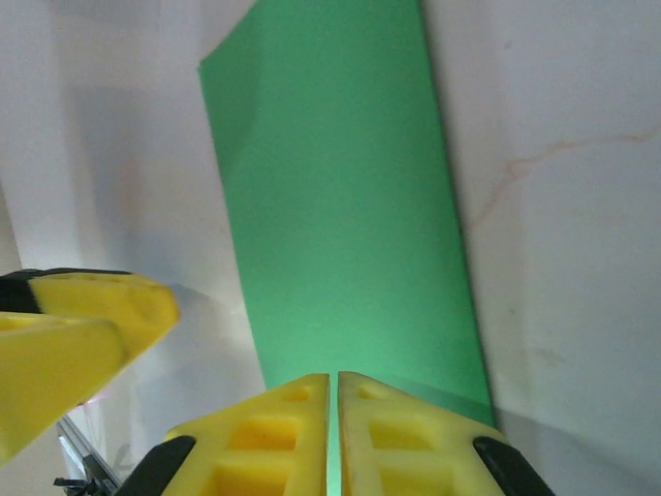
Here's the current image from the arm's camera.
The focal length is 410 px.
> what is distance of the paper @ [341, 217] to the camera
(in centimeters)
About 11.9 cm.
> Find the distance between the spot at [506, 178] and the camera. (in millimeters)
Maybe 84 mm.
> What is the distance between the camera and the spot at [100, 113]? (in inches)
I'd say 9.4 in.
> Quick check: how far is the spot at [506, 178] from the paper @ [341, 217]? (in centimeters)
About 4.9 cm.
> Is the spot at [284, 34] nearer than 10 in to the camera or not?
yes
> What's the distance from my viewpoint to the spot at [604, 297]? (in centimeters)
That's 7.6 cm.
